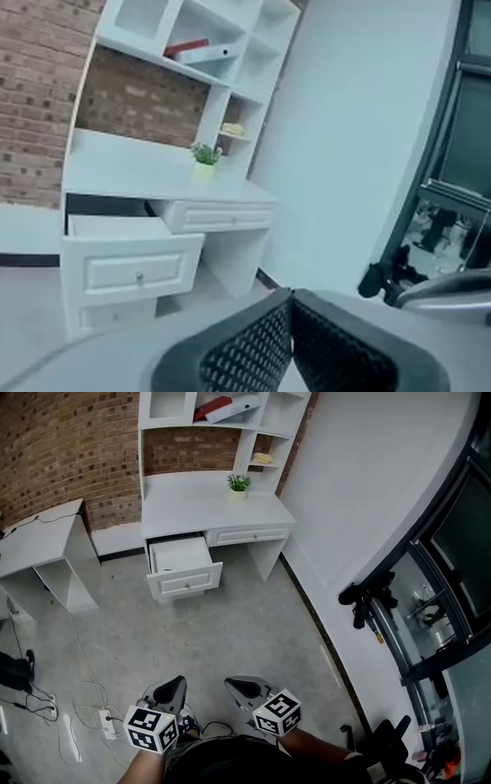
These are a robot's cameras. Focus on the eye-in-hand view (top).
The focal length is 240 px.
Point (131, 80) and the open drawer seen at (130, 261): which of them is farther from the lens? Answer in a sentence.
Point (131, 80) is deeper.

Work out how far point (251, 104) is from the camera's viewpoint. [m] Tell me briefly.
Roughly 1.52 metres.

What distance separates point (401, 135) from the camera in m? Tell me briefly.
Close to 1.09 metres.

Quick one: point (99, 92) nearer the lens than point (62, 198)? Answer yes or no.
no

Estimate the distance between the camera and point (352, 96). [m] Answer in a sentence.
I'd say 1.30 metres.

